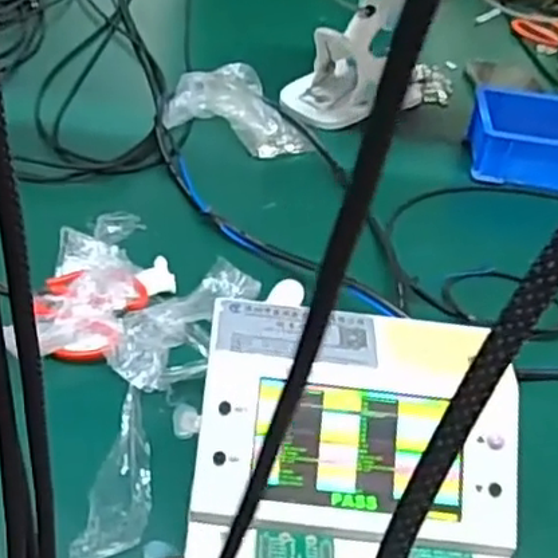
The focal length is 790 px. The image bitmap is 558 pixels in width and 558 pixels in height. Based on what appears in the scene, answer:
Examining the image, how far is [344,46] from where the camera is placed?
2.631ft

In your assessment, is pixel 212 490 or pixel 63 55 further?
pixel 63 55

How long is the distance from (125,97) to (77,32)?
0.144 m

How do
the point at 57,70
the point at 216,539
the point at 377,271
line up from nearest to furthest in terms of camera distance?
the point at 216,539 → the point at 377,271 → the point at 57,70

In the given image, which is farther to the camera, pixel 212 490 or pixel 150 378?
pixel 150 378

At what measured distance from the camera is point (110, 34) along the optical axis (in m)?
0.882

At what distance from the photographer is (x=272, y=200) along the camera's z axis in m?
0.710

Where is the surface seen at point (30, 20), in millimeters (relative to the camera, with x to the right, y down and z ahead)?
(-279, -289, 874)

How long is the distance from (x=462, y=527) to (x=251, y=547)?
0.363 feet

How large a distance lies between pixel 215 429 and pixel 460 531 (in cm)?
13.8

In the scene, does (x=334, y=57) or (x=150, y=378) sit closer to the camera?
(x=150, y=378)

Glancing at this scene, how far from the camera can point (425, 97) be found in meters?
0.869

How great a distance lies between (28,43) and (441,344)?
23.58 inches

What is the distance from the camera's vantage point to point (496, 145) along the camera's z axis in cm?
73.5

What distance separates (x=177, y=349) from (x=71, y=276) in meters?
0.108

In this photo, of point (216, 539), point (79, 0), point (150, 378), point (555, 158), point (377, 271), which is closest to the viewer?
point (216, 539)

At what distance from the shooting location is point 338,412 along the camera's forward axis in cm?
43.0

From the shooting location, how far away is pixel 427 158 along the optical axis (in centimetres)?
81.5

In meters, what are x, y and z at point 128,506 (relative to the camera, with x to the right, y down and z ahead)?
(-0.084, 0.127, 0.437)

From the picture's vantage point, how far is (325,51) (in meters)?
0.812

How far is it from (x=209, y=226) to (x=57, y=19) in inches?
16.21

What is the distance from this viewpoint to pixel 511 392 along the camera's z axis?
437mm

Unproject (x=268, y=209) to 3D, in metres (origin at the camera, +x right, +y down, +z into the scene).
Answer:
(-0.009, -0.060, 0.694)
